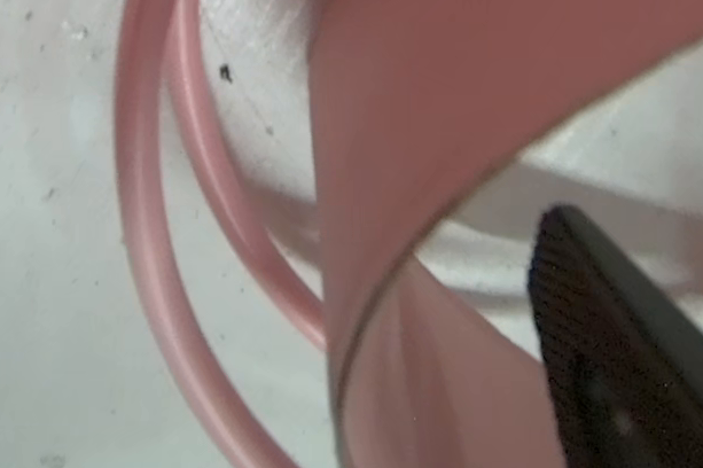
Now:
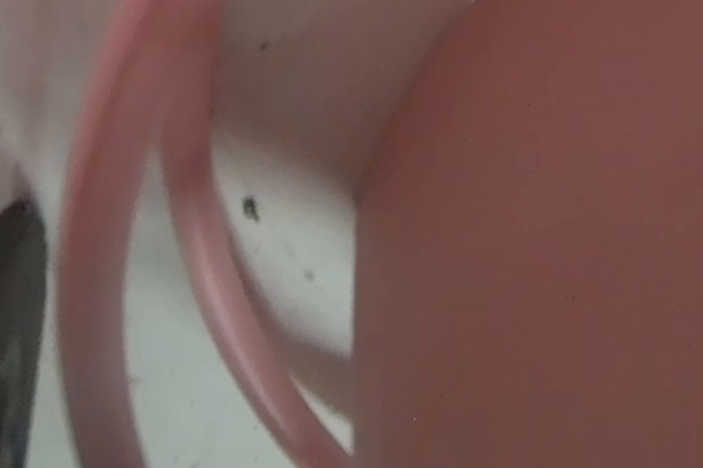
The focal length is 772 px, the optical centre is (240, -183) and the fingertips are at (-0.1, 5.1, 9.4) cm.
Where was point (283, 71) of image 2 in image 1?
out of view
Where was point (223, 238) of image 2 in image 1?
[205, 97]
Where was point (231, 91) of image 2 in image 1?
out of view
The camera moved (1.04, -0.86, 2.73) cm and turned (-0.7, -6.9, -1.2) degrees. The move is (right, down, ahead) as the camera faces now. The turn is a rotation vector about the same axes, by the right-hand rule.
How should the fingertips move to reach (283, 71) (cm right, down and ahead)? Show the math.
In image 1: out of view, so can't triangulate
Depth ≈ 8.6 cm
Right of the camera ≈ 0.5 cm
Down from the camera ≈ 2.6 cm
Offset = (right, down, depth) − fingertips = (0.5, 2.6, 8.6) − (-0.1, 5.1, 9.4) = (0.6, -2.5, -0.8) cm
If I closed now, would that point be between the fingertips? no
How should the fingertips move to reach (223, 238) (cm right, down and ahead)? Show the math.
In image 1: (205, 97)
Lens distortion: small
With the camera's turn undone = (205, 97) rotated by (0.7, 6.9, 1.2) degrees = (292, 87)
Disparity in y = 87 − 238 = -151 px
Pixels from centre = 87 − (-183) = 270 px
Depth = (focal length × move down − pixels from centre × move ahead) / disparity = (772 × (-0.86) − 270 × 2.73) / (-151) = (-663.92 − 737.1) / (-151) = -1401.02 / (-151) = 9.3 cm
Right of the camera ≈ -0.2 cm
Down from the camera ≈ 4.7 cm
Offset = (right, down, depth) − fingertips = (-0.2, 4.7, 9.3) − (-0.1, 5.1, 9.4) = (-0.1, -0.4, -0.1) cm
If I closed now, would that point be between the fingertips? yes
